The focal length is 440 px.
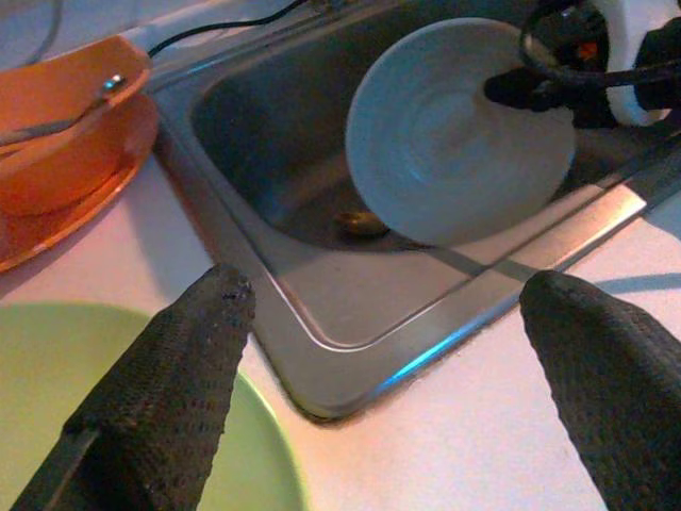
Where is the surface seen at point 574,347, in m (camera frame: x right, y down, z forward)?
(0.043, 0.017, 0.080)

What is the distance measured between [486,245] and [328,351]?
0.298 ft

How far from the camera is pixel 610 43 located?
0.694 feet

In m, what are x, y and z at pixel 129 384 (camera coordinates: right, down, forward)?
(-0.031, 0.019, 0.062)

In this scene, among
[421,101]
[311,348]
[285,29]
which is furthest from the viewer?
[285,29]

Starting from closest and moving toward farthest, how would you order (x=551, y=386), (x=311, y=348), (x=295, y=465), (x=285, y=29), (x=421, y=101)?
(x=551, y=386) < (x=295, y=465) < (x=311, y=348) < (x=421, y=101) < (x=285, y=29)

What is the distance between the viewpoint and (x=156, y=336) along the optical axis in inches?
2.78

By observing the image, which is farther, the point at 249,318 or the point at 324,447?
the point at 324,447

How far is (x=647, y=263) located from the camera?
19.5 centimetres

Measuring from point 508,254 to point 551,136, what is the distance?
0.400ft

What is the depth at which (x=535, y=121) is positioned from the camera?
0.28 m

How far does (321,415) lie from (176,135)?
0.26m

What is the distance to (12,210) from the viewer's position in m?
0.25

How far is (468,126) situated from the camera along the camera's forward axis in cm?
30.9

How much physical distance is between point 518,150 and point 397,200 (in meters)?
0.09

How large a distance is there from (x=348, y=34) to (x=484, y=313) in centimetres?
40.6

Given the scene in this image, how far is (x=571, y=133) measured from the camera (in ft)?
0.86

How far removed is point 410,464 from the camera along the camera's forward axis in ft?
0.49

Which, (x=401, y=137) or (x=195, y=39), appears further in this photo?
(x=195, y=39)

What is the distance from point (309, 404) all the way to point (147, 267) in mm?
124

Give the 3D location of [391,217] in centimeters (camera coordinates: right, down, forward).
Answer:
(3.6, -2.9, 33.3)

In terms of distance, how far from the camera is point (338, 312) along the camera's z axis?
194mm

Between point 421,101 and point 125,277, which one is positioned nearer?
point 125,277
